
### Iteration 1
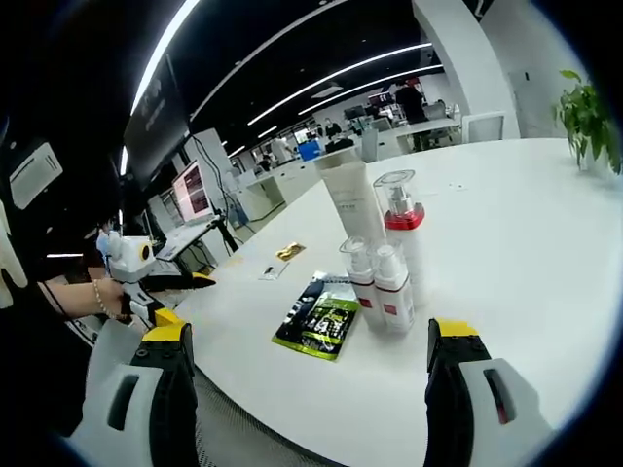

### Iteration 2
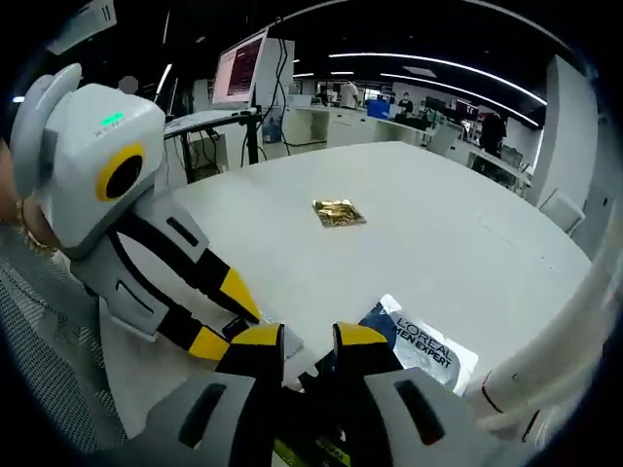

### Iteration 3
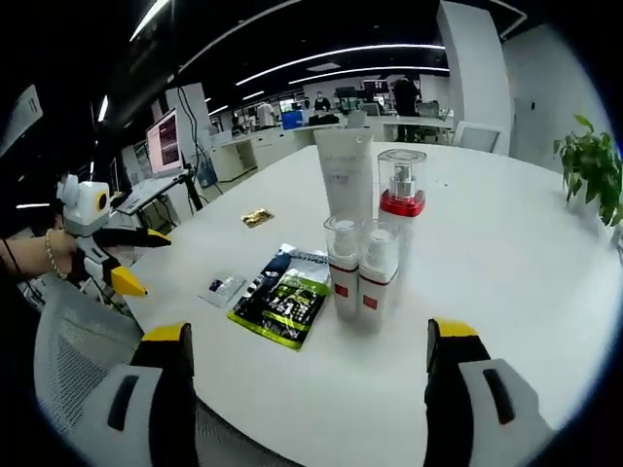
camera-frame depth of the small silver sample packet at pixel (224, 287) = 0.30 m
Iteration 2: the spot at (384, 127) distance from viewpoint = 2.25 m
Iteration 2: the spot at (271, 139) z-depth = 3.54 m
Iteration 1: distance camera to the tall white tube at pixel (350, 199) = 0.22 m
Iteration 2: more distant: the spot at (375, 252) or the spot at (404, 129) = The spot at (404, 129)
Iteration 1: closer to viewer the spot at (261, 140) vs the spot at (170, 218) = The spot at (170, 218)
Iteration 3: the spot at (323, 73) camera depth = 4.59 m
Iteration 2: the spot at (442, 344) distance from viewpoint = 0.13 m
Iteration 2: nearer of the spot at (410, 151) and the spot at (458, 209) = The spot at (458, 209)
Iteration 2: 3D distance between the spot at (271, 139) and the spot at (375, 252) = 3.85 m
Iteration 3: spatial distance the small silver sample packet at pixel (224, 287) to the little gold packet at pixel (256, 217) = 0.22 m
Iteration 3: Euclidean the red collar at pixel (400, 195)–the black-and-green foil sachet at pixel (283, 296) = 0.19 m
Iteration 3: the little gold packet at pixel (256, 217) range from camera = 0.49 m
